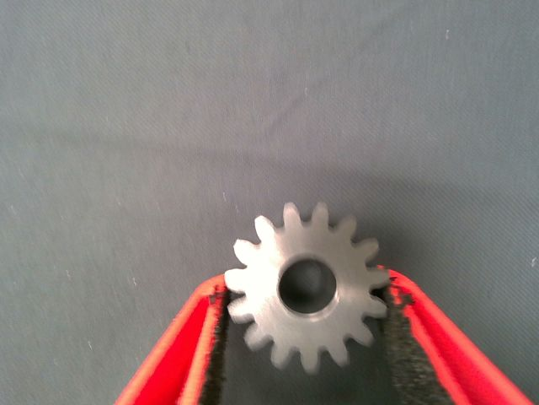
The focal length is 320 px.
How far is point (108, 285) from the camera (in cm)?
10.6
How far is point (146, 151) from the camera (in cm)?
10.9
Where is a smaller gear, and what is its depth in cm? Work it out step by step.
Position in the image: (269, 290)
Edge pixels: (228, 288), (375, 288)
Apparent size = 375 - 228 = 147 px
Real size ≈ 3.6 cm
Depth = focal length * real size / apparent size = 320 * 3.6 / 147 = 7.8 cm
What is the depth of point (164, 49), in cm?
11.2
